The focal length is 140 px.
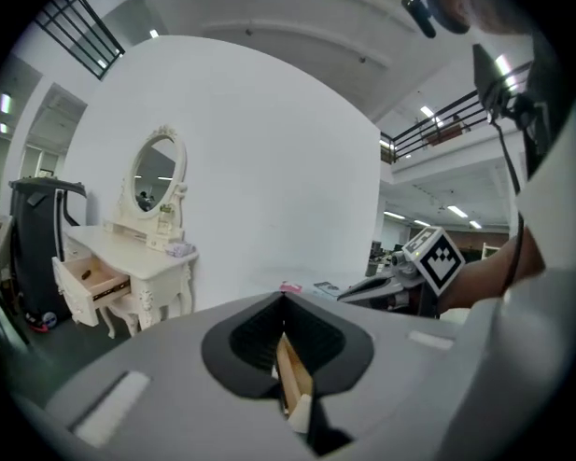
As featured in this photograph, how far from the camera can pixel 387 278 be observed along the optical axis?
0.653 feet

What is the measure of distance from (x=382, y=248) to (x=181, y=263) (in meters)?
5.657

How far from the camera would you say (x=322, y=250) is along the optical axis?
94.7 cm

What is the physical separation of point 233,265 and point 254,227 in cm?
28.5

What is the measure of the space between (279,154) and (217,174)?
43.0cm

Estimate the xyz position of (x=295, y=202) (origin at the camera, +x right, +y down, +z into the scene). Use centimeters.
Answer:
(4.9, -17.8, 89.7)

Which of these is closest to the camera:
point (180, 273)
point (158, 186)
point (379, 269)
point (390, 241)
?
point (180, 273)

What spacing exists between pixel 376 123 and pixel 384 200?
2602 mm

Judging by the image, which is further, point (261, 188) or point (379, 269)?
point (379, 269)

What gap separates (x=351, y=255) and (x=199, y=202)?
1.113m

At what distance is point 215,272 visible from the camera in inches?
33.62

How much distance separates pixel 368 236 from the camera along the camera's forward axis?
3.299 ft

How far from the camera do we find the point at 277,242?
89.8 centimetres

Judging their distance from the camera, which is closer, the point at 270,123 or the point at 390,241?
the point at 270,123

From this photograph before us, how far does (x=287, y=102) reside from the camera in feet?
2.735

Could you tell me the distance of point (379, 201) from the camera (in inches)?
158.32

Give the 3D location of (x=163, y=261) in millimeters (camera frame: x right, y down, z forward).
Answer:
(-605, 159, 548)

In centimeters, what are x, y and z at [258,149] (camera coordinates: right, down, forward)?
(-19.4, -53.2, 83.7)

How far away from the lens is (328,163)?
2.996ft

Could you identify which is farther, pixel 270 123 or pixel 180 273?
pixel 270 123

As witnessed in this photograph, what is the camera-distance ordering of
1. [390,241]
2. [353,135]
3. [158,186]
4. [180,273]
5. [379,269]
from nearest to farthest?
[180,273] < [158,186] < [353,135] < [379,269] < [390,241]

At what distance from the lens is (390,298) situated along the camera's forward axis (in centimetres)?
15.7

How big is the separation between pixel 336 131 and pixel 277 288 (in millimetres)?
1137
